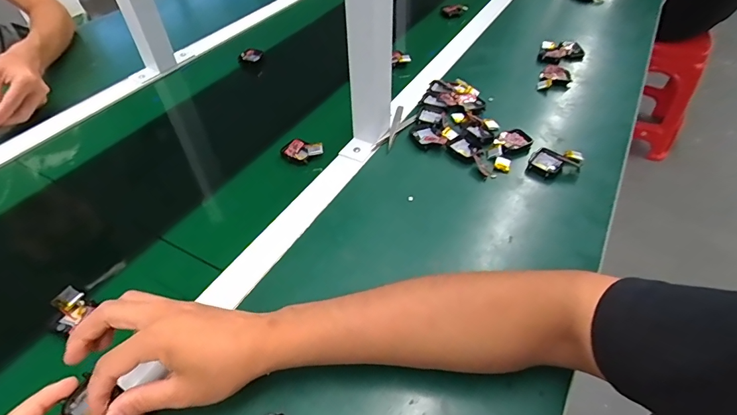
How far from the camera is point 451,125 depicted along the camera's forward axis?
1.911ft

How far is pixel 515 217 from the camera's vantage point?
47.5 centimetres

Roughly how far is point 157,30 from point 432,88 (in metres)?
0.464

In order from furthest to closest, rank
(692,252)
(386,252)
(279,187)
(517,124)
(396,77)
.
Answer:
1. (692,252)
2. (279,187)
3. (396,77)
4. (517,124)
5. (386,252)

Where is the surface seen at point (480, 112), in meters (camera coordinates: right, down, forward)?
(0.165, -0.140, 0.606)

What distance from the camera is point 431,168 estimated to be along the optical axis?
1.754 feet

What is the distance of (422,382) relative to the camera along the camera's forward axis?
1.149 ft

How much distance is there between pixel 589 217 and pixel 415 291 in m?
0.267

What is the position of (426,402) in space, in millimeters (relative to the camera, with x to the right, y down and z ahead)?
(48, 161, 340)

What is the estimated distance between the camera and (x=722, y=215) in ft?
4.105

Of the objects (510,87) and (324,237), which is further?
(510,87)

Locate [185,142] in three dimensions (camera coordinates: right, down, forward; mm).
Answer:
(-374, -133, 838)

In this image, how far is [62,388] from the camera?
0.290 meters

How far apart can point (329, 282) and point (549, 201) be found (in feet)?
0.914

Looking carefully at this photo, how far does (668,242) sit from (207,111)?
1.399 metres

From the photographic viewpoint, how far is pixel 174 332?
297 mm

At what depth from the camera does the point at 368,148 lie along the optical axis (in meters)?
0.561

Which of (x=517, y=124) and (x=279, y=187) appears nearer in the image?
(x=517, y=124)

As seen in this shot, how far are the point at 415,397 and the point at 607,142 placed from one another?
44.1 centimetres

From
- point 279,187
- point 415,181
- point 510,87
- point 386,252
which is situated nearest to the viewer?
point 386,252

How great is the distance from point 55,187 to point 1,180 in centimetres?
35.2

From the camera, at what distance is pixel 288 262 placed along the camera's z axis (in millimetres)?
445

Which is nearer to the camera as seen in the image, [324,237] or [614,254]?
[324,237]
